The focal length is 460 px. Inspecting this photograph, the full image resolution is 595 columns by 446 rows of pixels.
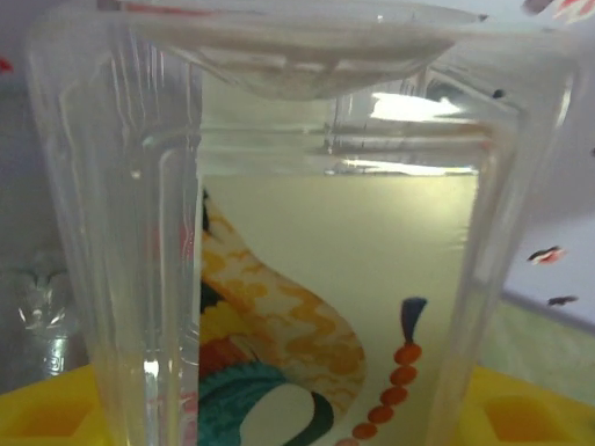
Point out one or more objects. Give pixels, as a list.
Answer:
- clear printed bottle [296,276]

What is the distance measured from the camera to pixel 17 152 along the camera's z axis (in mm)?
161

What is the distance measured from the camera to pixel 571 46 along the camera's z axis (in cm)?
35.3

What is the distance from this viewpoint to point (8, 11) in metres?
0.355

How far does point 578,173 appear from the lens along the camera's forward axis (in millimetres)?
473

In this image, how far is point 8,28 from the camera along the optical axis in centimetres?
36.9

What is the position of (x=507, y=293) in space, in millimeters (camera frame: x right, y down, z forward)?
(310, 104, 692)

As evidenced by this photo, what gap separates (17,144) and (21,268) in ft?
0.282

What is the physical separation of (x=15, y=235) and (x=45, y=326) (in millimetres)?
55

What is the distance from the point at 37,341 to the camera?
0.739ft

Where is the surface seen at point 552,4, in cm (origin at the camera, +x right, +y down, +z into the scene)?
(18.2, -15.6, 32.5)

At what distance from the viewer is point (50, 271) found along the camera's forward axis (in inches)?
8.94

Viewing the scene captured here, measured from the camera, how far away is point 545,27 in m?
0.340

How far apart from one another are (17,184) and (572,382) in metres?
0.747
